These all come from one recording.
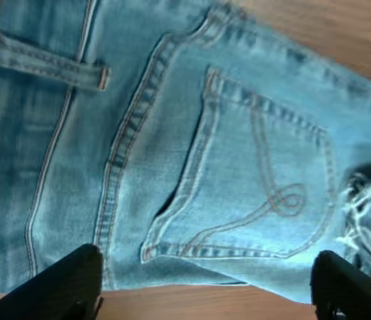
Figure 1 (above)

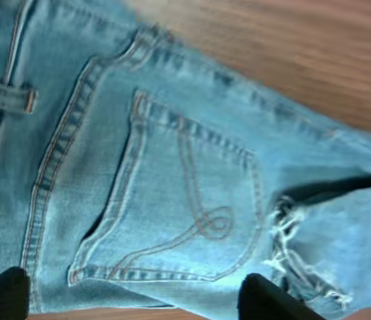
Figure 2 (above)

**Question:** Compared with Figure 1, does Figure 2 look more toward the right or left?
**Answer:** Right.

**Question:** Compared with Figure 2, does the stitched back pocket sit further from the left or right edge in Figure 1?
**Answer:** Left.

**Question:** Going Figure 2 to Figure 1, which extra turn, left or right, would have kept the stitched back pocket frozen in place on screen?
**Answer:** Right.

